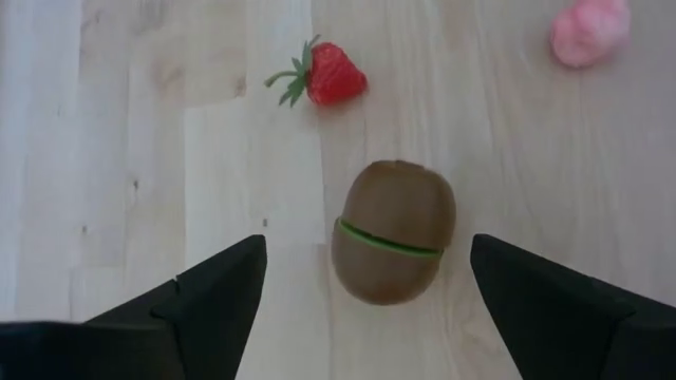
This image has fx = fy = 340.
**What is the depth separation between the spot at 303,277 and the spot at 64,101, the farther of the two? Roughly is fine.**
65 millimeters

**What distance separates the spot at 247,112 from the camera? Roughly is fine.**
218 millimeters

**In this picture, how far from the camera is the spot at 652,167? Roughly is fine.**
159 millimeters

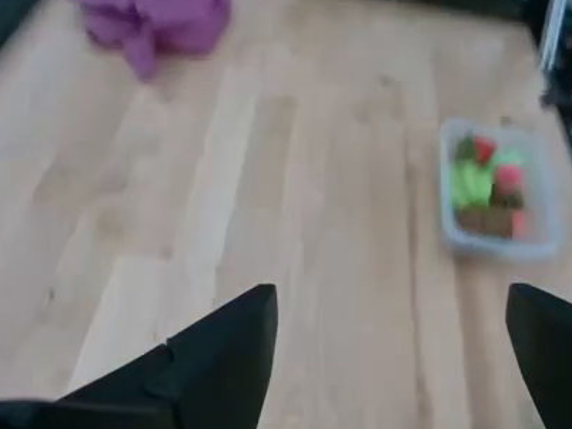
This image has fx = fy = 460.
**What is the depth separation between the spot at 415,347 and the spot at 388,7, the farther of the two? Roughly is fine.**
338 millimeters

**What distance separates the spot at 157,248 from the camera? Roughly is fine.**
456 millimeters

**In this picture, how far from the camera is the spot at 213,94? Roughly is fine.**
589 millimeters

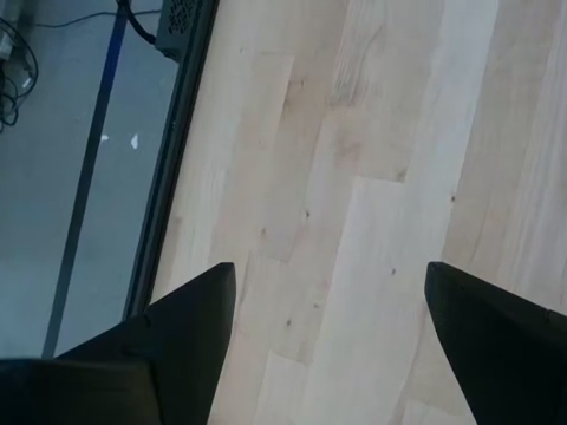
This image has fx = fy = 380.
**What is the depth separation between the spot at 559,136 and the spot at 266,118, the farther of the two? Roughly is fine.**
107 millimeters

**What distance separates the spot at 20,105 from the camera? Roughly is fine.**
1890 millimeters

**In this picture, how far from the camera is the spot at 124,174? Roughly is fine.**
1598 millimeters

